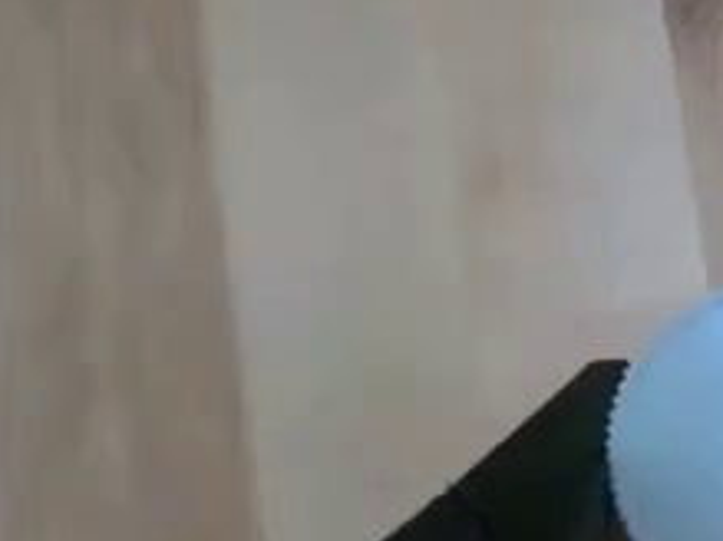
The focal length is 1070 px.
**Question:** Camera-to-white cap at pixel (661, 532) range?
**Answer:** 8.8 cm

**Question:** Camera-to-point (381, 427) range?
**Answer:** 19.8 cm

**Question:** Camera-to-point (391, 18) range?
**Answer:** 20.6 cm

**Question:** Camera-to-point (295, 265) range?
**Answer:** 20.5 cm

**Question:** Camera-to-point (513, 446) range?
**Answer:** 8.4 cm

